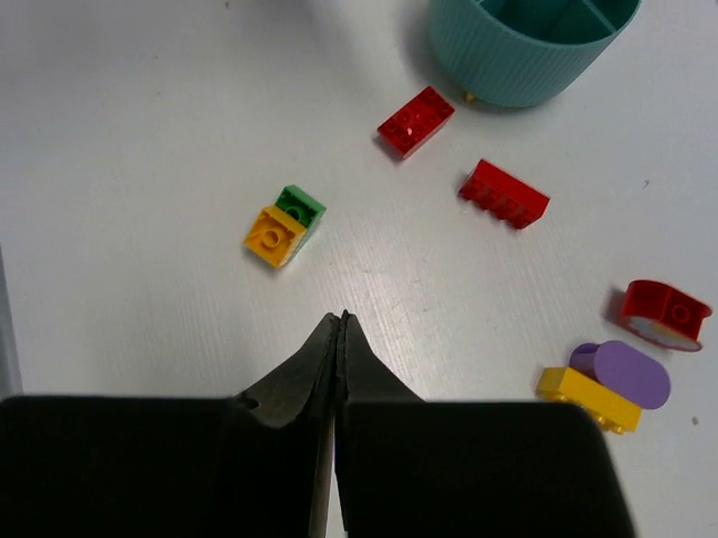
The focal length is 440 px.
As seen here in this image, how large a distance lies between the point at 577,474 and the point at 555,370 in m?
0.333

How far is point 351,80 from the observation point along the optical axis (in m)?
0.383

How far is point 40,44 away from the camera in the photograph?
357 mm

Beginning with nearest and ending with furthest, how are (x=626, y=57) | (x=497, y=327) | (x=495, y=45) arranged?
(x=495, y=45) < (x=497, y=327) < (x=626, y=57)

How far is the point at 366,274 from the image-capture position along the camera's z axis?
0.347 m

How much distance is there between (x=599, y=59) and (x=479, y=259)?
24.4 cm

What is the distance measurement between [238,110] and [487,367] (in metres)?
0.291

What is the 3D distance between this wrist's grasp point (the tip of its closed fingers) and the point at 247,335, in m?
0.195

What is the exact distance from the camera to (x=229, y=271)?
1.099 feet

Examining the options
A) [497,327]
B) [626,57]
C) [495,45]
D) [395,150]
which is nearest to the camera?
[495,45]

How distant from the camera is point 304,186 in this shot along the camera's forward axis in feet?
1.170

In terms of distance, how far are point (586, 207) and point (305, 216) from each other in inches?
9.70

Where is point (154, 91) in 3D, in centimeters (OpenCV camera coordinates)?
(-16.9, -15.2, 35.9)

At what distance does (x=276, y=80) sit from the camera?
37.5 cm

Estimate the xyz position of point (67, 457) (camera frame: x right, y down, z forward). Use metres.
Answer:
(-0.021, 0.013, 0.031)

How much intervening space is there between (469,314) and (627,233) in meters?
0.166

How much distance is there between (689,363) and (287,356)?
1.089 ft

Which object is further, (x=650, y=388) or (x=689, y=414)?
(x=689, y=414)

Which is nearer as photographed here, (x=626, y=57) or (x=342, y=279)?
(x=342, y=279)

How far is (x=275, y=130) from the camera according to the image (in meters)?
0.364

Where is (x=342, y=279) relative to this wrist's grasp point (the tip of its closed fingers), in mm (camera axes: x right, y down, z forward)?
(-7, -13, 194)

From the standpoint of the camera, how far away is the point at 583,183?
1.274 ft

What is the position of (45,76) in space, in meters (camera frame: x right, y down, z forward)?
(-0.254, -0.161, 0.351)

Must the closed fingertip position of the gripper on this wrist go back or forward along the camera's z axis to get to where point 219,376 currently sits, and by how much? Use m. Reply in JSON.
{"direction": "forward", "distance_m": 0.168}

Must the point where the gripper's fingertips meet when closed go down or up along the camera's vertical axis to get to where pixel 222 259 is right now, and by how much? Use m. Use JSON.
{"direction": "up", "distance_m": 0.029}

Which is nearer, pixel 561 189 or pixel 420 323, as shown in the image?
pixel 420 323

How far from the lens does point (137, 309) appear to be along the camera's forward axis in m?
0.321
